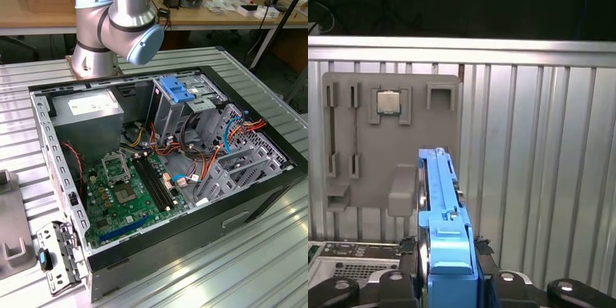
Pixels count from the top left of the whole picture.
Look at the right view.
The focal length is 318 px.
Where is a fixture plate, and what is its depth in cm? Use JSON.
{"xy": [390, 142], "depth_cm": 49.7}
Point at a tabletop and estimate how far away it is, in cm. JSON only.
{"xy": [565, 176], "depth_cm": 50.7}
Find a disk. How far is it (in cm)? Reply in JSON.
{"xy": [437, 200], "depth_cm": 17.5}
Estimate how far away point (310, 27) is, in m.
1.28
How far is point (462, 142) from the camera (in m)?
0.50
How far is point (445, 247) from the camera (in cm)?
13.4
